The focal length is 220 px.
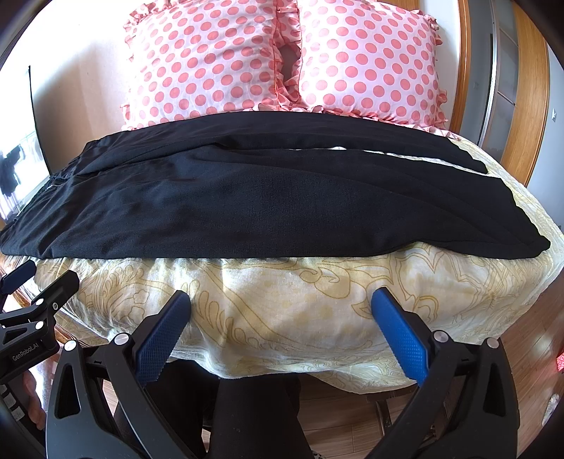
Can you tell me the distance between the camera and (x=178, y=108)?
16.67 inches

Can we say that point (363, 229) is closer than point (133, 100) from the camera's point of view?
Yes

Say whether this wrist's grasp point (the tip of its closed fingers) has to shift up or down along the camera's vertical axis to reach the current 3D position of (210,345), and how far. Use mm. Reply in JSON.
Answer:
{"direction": "down", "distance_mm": 26}

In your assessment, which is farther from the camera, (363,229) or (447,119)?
(447,119)

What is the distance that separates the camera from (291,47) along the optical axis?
0.430 meters

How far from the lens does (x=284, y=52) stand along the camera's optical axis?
439 millimetres

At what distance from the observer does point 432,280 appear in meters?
0.109

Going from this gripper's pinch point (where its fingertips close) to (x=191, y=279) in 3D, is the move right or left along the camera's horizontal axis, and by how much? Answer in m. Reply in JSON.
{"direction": "left", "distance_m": 0.055}

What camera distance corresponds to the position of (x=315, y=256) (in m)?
0.133

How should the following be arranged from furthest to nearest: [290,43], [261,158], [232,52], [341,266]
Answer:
[290,43], [232,52], [261,158], [341,266]

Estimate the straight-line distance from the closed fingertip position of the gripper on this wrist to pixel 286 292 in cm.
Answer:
1.4

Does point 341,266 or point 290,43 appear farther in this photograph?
point 290,43

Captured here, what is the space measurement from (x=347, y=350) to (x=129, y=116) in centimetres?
74.8

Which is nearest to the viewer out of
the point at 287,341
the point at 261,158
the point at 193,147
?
the point at 287,341

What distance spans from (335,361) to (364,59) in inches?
20.96

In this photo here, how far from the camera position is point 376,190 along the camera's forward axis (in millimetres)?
153

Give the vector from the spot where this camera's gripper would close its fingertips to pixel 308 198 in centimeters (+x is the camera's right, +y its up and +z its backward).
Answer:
(1.9, 5.9, -2.8)

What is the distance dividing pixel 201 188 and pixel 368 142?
0.241 meters

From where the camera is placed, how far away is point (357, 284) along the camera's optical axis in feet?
0.386

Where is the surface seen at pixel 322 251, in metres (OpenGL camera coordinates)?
(0.025, -0.013, -0.132)

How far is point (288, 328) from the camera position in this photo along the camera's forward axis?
0.335ft

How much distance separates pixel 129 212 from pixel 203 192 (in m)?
0.079

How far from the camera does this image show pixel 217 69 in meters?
0.385

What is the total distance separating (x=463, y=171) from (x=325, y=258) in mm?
283

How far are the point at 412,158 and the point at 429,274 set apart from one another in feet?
0.747

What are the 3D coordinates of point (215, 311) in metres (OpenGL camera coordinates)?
(-0.036, -0.044, -0.108)

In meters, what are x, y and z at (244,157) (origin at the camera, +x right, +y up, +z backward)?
(-0.040, 0.079, -0.226)
